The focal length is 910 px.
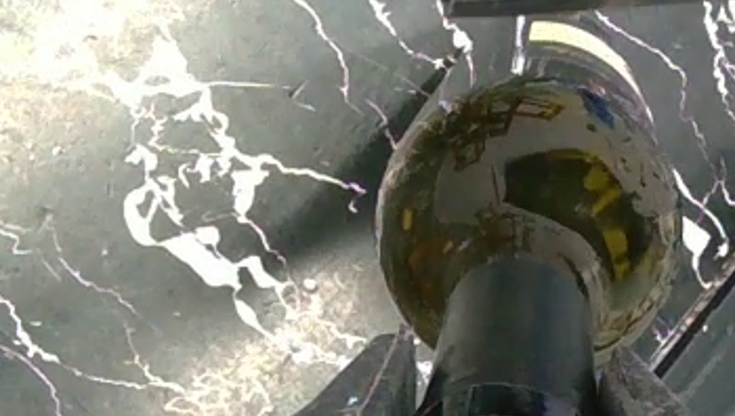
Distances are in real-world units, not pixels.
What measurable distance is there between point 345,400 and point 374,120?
27.5 cm

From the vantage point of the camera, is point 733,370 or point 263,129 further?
point 733,370

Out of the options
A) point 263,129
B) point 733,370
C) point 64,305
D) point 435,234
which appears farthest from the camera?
point 733,370

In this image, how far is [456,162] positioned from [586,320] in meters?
0.06

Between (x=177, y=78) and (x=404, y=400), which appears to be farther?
(x=177, y=78)

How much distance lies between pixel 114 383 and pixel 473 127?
20.0 cm

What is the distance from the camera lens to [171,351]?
1.146ft

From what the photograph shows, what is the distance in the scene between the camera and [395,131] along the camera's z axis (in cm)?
38.3

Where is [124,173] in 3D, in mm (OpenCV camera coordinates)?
(-85, -12, 346)

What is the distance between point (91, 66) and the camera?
344 mm

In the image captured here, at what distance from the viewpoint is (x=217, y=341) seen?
0.35 meters

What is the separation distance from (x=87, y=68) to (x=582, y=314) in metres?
0.24

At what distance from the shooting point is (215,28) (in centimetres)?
36.0

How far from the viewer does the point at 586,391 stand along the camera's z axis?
0.13 metres

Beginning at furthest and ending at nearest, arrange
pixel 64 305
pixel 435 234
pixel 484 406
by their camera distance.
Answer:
pixel 64 305 → pixel 435 234 → pixel 484 406

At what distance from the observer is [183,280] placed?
0.35 meters

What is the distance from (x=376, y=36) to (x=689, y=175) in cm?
17.3

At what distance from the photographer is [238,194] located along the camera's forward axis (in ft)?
1.18

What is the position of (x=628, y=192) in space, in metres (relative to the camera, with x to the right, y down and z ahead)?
(0.056, -0.003, 0.190)

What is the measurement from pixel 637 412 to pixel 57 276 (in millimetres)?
272

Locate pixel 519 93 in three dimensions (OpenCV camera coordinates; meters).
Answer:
(0.034, -0.026, 0.202)

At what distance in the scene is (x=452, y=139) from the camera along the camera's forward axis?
198mm
